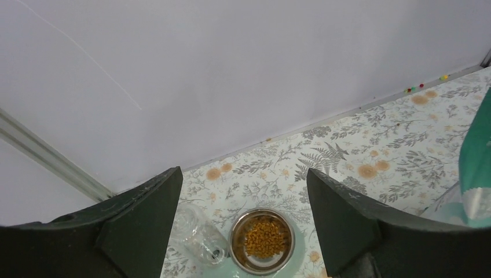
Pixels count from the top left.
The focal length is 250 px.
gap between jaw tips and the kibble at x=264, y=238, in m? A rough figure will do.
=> About 0.42 meters straight-line.
